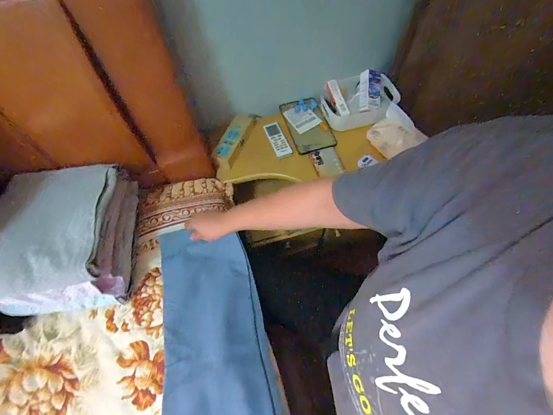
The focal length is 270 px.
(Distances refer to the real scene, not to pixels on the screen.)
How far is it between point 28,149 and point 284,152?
21.94 inches

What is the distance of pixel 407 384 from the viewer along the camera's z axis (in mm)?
237

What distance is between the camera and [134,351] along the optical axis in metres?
0.52

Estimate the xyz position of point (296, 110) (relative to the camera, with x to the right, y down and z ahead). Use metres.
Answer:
(0.064, -0.305, 0.851)

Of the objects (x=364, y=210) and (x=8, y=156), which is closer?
(x=364, y=210)

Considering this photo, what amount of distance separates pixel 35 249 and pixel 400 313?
54.2 centimetres

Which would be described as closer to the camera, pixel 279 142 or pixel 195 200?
pixel 195 200

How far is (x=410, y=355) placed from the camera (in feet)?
0.79

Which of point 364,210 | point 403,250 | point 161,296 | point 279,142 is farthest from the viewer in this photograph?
point 279,142

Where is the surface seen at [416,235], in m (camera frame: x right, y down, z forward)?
(0.135, 0.027, 0.260)

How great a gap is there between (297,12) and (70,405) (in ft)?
2.98

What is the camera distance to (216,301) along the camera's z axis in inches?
21.78

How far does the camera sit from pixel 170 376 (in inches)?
19.35

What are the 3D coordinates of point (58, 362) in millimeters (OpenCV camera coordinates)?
(-423, 301, 524)

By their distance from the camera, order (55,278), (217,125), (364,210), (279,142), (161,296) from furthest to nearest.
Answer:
(217,125), (279,142), (161,296), (55,278), (364,210)

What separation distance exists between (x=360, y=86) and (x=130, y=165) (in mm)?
652

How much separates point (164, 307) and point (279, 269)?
0.25 meters

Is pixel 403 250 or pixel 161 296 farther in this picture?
pixel 161 296

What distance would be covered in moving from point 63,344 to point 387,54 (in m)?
1.21

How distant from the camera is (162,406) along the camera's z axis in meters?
0.47

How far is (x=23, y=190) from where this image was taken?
530 mm

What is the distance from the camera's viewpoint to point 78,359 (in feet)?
1.72

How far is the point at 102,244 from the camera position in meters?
0.48
